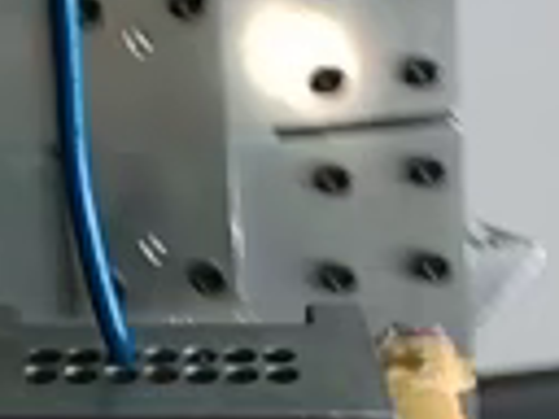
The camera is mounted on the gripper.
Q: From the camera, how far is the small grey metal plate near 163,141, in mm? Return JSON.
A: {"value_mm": 379}
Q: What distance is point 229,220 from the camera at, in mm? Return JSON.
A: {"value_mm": 388}
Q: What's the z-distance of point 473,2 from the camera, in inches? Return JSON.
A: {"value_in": 16.9}
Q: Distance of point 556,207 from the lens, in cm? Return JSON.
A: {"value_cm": 46.0}
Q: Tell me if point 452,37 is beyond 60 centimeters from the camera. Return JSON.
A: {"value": false}
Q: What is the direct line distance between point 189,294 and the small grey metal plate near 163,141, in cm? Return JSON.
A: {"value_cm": 4.6}
